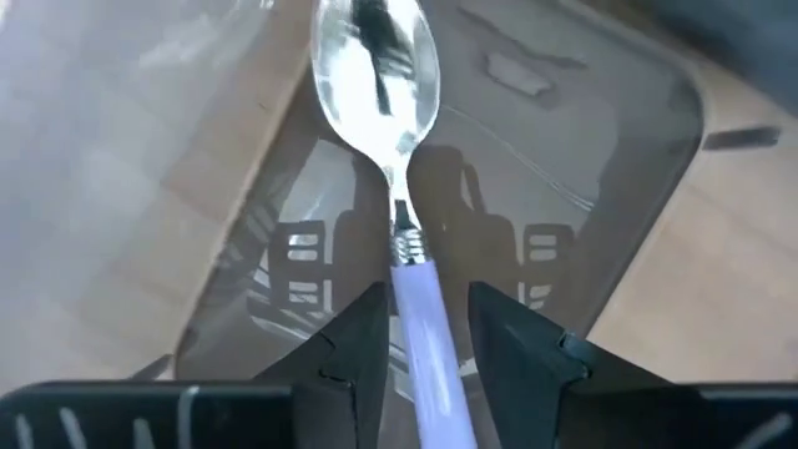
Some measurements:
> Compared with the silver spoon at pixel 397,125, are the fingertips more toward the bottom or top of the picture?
bottom
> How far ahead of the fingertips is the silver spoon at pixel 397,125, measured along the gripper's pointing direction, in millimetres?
18
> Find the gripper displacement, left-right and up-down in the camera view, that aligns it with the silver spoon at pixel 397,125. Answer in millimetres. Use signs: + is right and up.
(-10, 43)
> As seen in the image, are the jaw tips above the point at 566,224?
no
